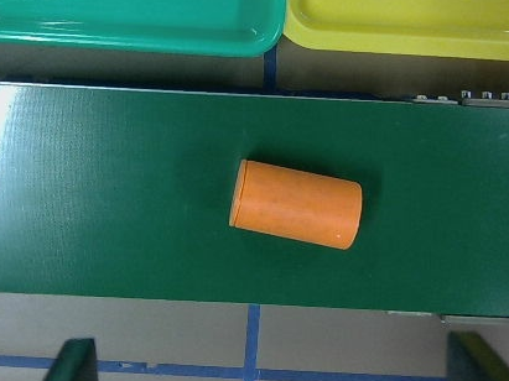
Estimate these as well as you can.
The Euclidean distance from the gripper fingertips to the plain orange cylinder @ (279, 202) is 22.1 cm.
